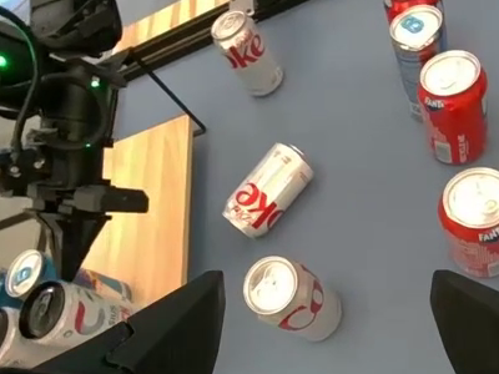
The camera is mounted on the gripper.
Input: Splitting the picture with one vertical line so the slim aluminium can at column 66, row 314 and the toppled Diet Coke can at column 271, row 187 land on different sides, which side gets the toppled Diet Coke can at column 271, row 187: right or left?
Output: Right.
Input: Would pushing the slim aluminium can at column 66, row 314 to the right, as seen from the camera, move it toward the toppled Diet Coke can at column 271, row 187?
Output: Yes.
